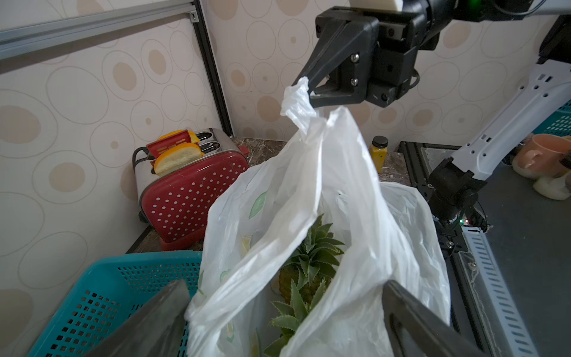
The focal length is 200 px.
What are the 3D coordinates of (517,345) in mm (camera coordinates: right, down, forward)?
(394, 263, 334)

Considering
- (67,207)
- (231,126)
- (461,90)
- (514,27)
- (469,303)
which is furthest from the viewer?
(231,126)

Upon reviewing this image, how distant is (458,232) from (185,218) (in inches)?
25.26

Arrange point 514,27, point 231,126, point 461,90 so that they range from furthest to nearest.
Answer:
1. point 231,126
2. point 461,90
3. point 514,27

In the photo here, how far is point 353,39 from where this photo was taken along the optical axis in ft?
0.548

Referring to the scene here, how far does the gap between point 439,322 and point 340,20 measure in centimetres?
21.3

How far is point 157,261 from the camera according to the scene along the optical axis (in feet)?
1.254

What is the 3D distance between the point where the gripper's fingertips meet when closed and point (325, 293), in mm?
20

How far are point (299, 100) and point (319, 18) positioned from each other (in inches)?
4.09

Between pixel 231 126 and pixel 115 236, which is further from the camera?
pixel 231 126

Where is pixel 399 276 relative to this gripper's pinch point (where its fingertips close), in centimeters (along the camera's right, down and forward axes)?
(5.8, -0.4, 0.5)

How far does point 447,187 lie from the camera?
1.428ft

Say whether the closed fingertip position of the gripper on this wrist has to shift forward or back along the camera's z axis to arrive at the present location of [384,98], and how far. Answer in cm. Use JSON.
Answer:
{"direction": "forward", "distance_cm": 10.2}

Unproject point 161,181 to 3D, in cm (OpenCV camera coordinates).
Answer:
(-24.5, 0.6, 40.5)

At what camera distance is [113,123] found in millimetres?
482

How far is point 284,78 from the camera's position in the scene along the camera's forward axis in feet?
2.396

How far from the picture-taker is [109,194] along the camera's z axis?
1.621 ft

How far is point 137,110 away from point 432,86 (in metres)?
0.868

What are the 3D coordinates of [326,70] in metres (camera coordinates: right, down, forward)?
(0.038, -0.090, 0.176)

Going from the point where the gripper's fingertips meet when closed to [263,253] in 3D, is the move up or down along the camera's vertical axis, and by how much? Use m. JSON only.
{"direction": "up", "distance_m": 0.018}

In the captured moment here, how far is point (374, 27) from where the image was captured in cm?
16.6

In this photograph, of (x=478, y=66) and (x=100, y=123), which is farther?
(x=478, y=66)

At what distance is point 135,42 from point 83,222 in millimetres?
424

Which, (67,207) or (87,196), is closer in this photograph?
(67,207)

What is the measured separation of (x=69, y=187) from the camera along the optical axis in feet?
1.366

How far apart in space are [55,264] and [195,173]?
1.085 feet

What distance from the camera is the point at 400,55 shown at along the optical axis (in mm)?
169
